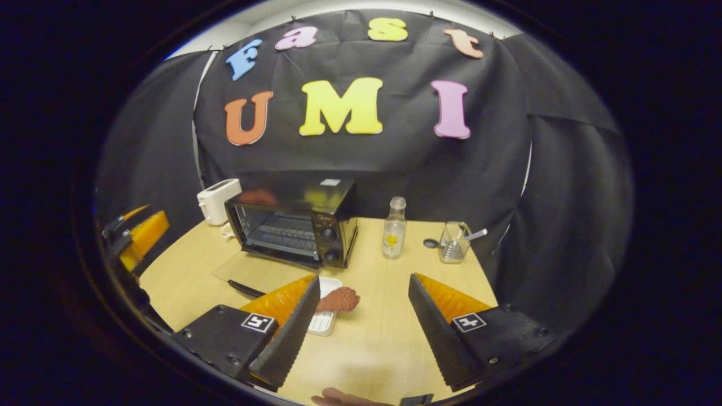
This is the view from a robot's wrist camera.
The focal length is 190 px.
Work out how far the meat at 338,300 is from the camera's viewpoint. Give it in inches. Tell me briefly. In camera coordinates, the meat at 338,300 has a depth of 11.1 inches.
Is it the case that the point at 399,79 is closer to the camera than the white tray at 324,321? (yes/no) no
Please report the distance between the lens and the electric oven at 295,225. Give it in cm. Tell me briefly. The camera is separated from the electric oven at 295,225 by 59.3 centimetres.
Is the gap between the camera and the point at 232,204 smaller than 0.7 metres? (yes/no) yes
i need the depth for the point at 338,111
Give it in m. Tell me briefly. The point at 338,111 is at a depth of 0.652 metres.
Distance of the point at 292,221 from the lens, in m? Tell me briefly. From the lens, the point at 292,221 is about 0.616 metres away.
